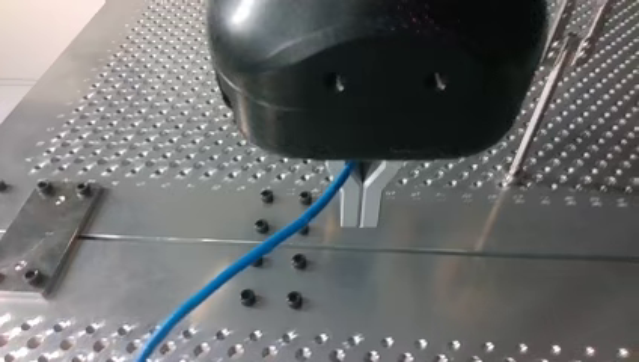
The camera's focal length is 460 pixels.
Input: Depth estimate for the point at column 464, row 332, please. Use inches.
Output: I'd estimate 11.1 in.
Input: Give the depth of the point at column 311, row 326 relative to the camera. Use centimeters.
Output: Looks like 28.4 cm.
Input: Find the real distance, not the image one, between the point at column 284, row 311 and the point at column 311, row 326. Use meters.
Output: It comes to 0.020 m.
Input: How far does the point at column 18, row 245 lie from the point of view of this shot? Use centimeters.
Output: 31.8 cm, roughly.
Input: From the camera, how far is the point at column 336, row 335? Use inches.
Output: I'd estimate 11.0 in.
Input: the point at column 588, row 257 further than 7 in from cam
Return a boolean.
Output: true
